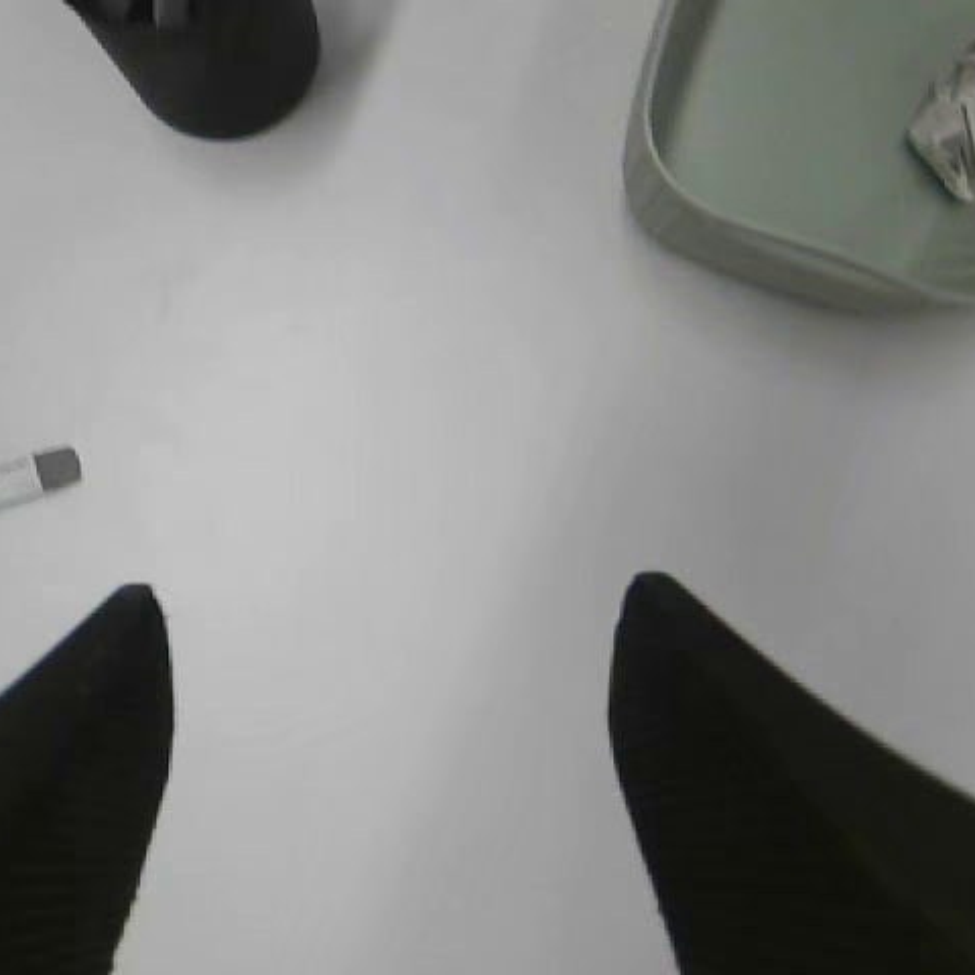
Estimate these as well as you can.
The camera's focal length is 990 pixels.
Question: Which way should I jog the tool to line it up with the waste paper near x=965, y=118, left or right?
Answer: Right

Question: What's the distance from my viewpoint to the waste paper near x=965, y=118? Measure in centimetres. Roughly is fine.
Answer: 37 centimeters

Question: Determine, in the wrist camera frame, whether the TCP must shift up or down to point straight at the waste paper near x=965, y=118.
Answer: Up

